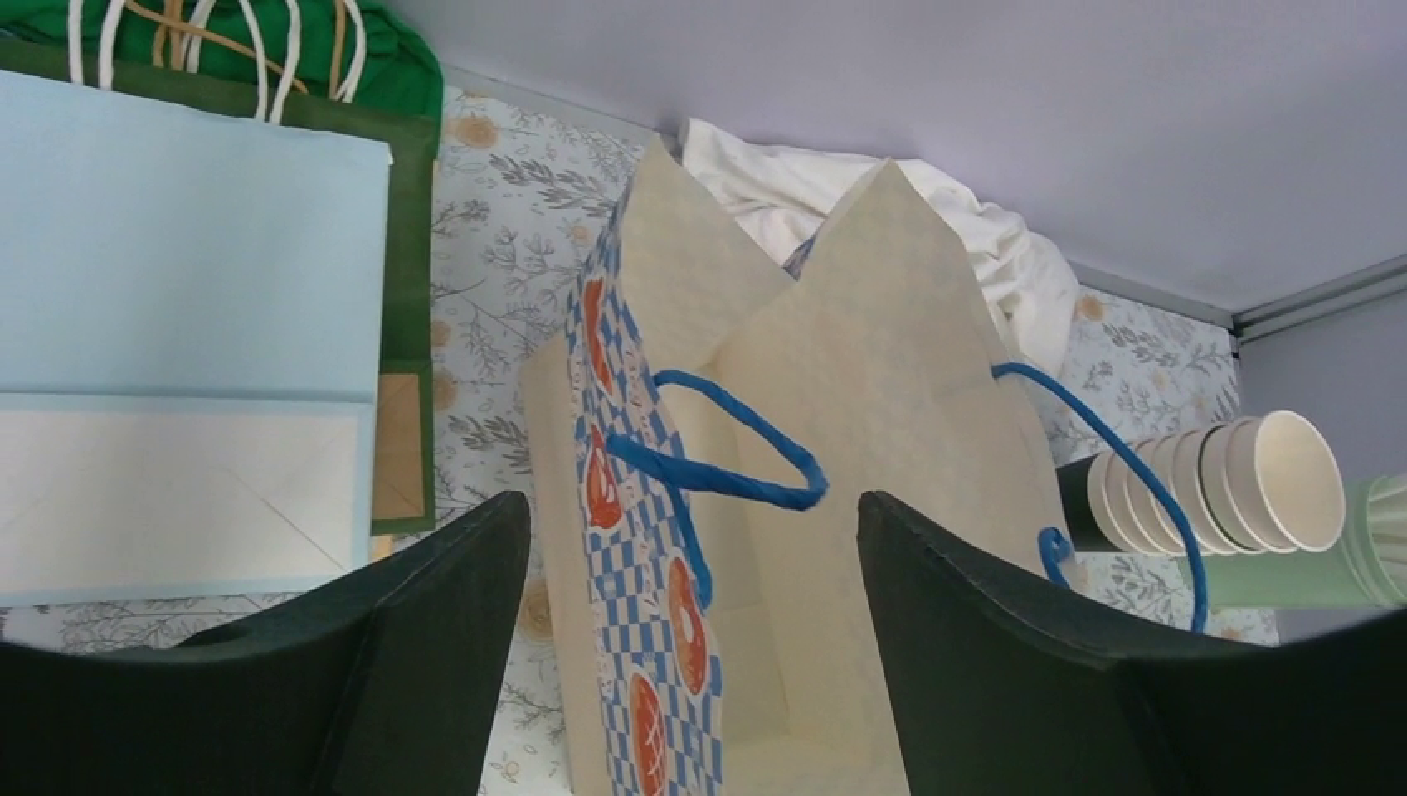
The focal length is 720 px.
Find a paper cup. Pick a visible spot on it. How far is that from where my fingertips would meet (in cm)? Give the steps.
Where the fingertips would meet: pixel (696, 495), depth ≈ 14.9 cm
Paper cup: pixel (1281, 468), depth ≈ 44.5 cm
Forward = object depth − fingertip depth = 44.5 − 14.9 = 29.6 cm
Right of the fingertips ≈ 36.5 cm
Down from the fingertips ≈ 2.1 cm
Distance = √(forward² + right² + down²) = √(29.6² + 36.5² + 2.1²) = 47.0 cm
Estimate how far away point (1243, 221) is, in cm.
66.5
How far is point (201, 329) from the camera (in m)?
0.389
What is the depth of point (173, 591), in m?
0.382
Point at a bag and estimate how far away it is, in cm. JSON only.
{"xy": [833, 355], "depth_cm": 38.6}
